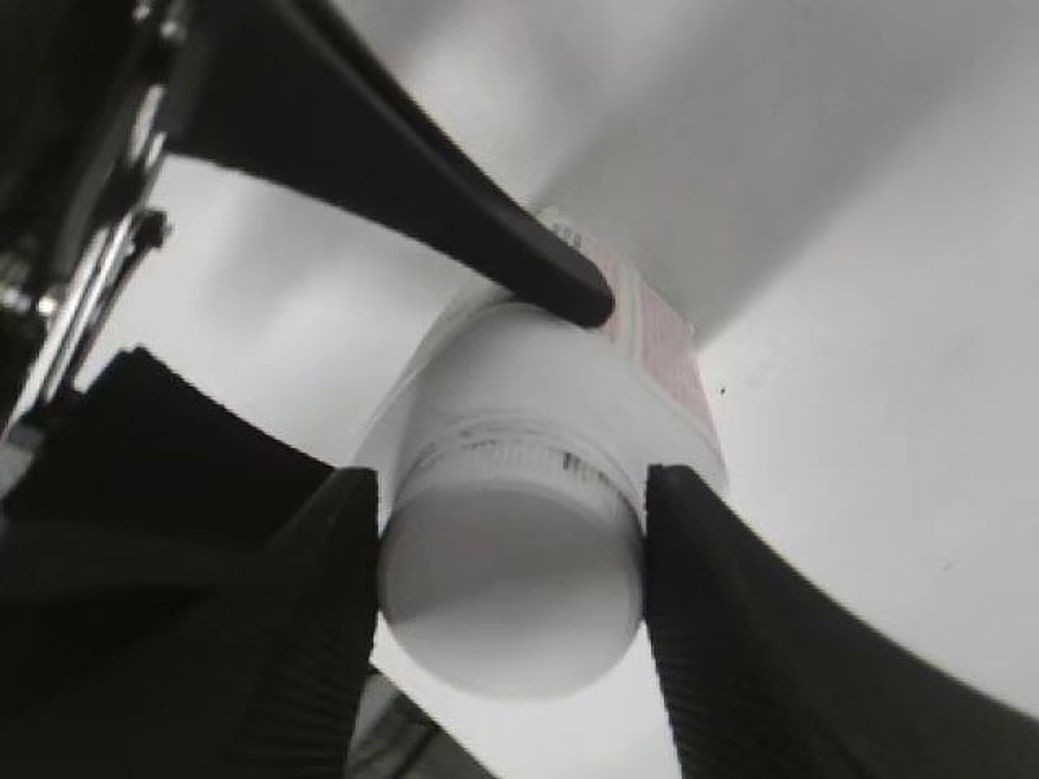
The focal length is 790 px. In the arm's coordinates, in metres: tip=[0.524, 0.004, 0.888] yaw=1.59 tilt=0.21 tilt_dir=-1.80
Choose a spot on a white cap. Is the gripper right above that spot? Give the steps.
White cap: pixel (512, 583)
Where the gripper would land: (515, 527)
Error right in the picture ≈ 0.002 m
Error up in the picture ≈ 0.000 m
Picture right, in the arm's axes = (cos(yaw), sin(yaw)) = (cos(1.59), sin(1.59)) = (-0.019, 1.000)
Picture up, in the arm's axes = (-sin(yaw), cos(yaw)) = (-1.000, -0.019)
Move = error right * picture right + error up * picture up = 0.002 * (-0.019, 1.000) + 0.000 * (-1.000, -0.019) = (0.000, 0.002) m
New position = tip + move = (0.524, 0.004) + (0.000, 0.002) = (0.524, 0.006) m
Distance to move = sqrt(0.000^2 + 0.002^2) = 0.002 m
Lined up (within 0.02 m)? 0.002 < 0.02, so yes
